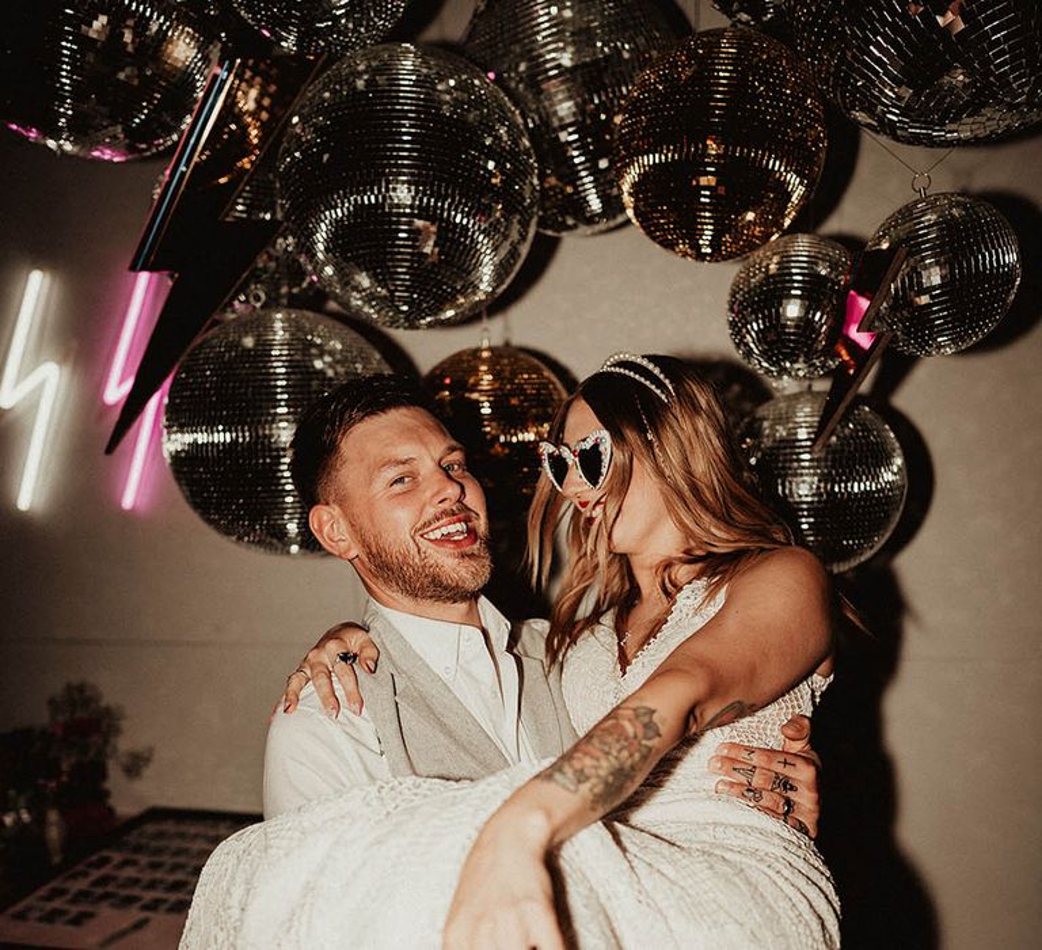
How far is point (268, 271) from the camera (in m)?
2.842
